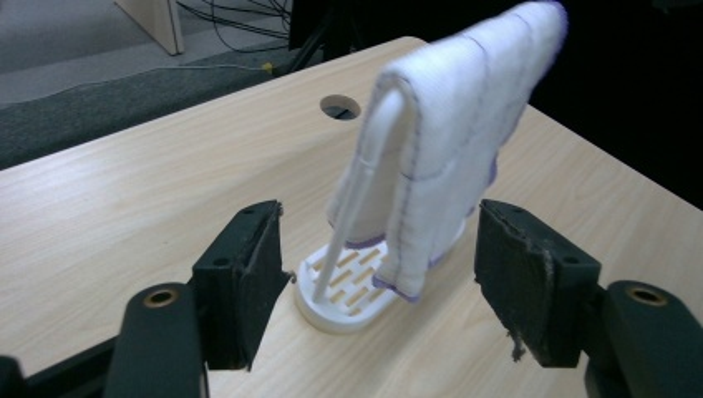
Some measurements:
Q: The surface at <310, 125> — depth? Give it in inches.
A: That's 15.7 in.
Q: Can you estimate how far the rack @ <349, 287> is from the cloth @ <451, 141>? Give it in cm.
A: About 15.9 cm, straight-line.
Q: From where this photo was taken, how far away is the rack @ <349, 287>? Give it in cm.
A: I'd estimate 26.9 cm.
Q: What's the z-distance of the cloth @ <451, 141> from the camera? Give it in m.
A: Approximately 0.144 m.
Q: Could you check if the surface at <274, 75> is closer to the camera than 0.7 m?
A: no
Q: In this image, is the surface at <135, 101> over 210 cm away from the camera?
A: no
